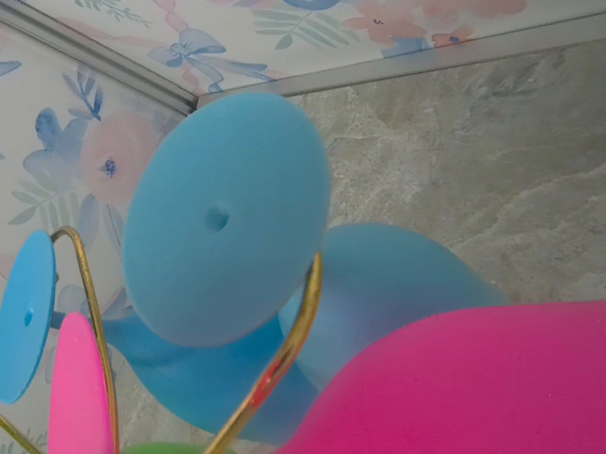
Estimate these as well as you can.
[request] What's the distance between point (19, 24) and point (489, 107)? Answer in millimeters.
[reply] 562 mm.
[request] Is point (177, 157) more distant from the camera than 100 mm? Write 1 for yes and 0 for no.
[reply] 1
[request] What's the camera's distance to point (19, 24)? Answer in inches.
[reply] 25.1 in.
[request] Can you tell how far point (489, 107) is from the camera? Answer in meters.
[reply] 0.511 m.
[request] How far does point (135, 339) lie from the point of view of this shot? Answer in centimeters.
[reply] 25.6 cm.
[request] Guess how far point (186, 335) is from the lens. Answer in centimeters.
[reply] 15.0 cm.
